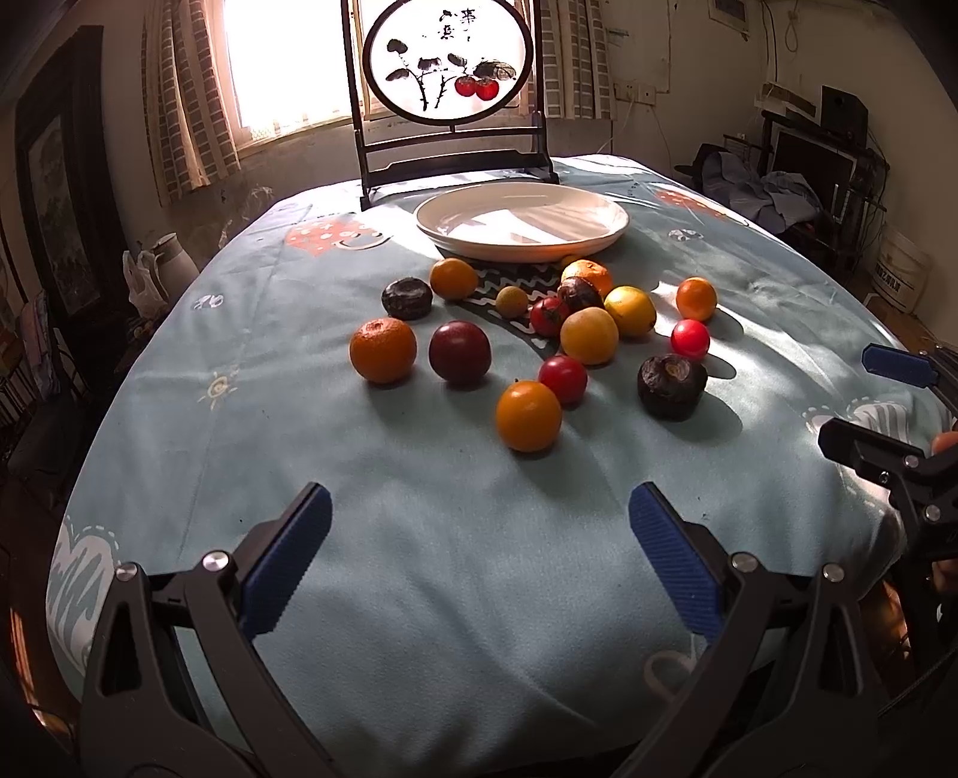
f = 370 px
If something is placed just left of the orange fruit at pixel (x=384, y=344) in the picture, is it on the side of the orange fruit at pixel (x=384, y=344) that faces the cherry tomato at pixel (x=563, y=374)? No
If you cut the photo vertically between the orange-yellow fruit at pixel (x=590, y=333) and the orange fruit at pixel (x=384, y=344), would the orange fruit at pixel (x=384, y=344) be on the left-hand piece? Yes
